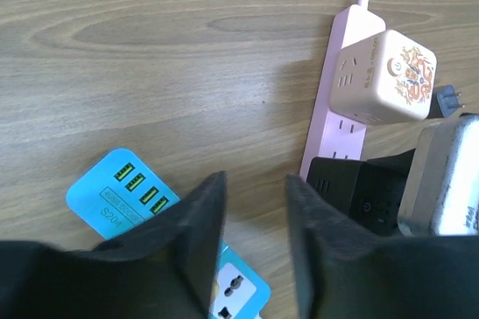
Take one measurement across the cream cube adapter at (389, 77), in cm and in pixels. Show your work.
Actual span ~ 7.5 cm
Opposite edges: (335, 68), (433, 86)
Span in the image = sqrt((433 - 335)**2 + (86 - 68)**2) = 100 px
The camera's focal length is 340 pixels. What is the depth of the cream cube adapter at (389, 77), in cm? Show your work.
Depth = focal length * actual span / span in the image = 340 * 7.5 / 100 = 25.5 cm
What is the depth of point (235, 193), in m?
0.280
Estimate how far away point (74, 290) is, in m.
0.044
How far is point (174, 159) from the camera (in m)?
0.258
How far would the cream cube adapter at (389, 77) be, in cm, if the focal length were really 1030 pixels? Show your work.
Depth = focal length * actual span / span in the image = 1030 * 7.5 / 100 = 77.2 cm
